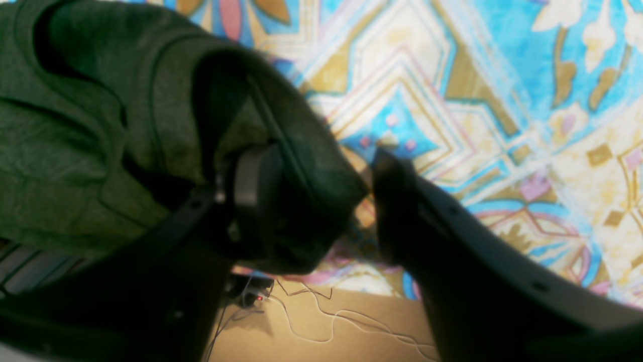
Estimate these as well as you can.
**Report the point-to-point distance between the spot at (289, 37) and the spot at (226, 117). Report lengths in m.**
0.035

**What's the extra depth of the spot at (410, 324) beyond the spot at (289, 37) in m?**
0.066

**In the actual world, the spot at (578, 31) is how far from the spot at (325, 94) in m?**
0.082

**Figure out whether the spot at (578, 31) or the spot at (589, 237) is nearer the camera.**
spot at (578, 31)

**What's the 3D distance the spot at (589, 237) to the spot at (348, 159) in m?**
0.114

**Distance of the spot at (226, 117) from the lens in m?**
0.097

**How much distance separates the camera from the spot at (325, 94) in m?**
0.104

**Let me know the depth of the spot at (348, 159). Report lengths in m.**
0.105

